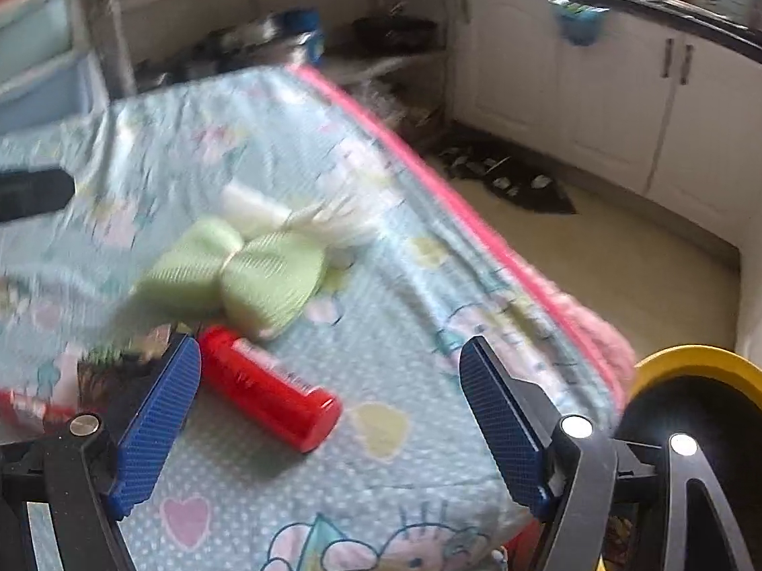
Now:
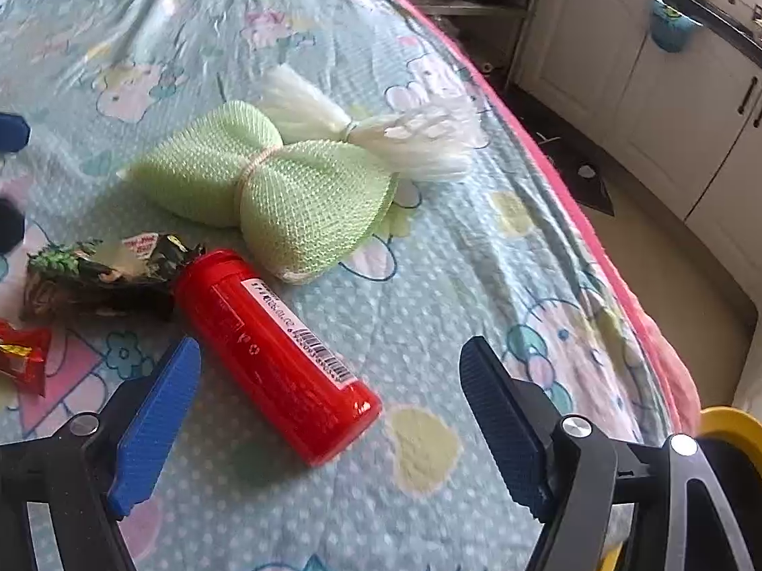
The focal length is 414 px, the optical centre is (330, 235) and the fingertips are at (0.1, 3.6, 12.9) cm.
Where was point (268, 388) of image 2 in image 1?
[263, 406]
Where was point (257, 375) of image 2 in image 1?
[254, 402]
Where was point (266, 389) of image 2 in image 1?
[262, 407]
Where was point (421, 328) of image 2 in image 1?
[367, 349]
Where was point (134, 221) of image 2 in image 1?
[150, 320]
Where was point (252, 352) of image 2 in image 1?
[247, 387]
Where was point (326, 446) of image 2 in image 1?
[307, 435]
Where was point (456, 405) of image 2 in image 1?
[404, 394]
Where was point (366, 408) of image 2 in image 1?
[329, 404]
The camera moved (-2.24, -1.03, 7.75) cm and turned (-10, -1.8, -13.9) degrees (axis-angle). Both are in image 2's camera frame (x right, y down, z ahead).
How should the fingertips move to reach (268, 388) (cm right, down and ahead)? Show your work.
Same point in image 1: (263, 406)
Lens distortion: too large to triangulate
Depth ~ 13.2 cm
Right of the camera ~ -2.1 cm
Down from the camera ~ 5.2 cm
From the fingertips = (right, down, depth) - fingertips = (-2.1, 5.2, 13.2) - (0.1, 3.6, 12.9) = (-2.2, 1.6, 0.3) cm
Between the fingers? maybe
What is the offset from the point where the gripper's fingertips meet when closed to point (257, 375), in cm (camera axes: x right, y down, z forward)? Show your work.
Same point in image 1: (254, 402)
Lens distortion: too large to triangulate
Depth ~ 13.4 cm
Right of the camera ~ -2.5 cm
Down from the camera ~ 4.8 cm
From the fingertips = (right, down, depth) - fingertips = (-2.5, 4.8, 13.4) - (0.1, 3.6, 12.9) = (-2.6, 1.2, 0.5) cm
Between the fingers? maybe
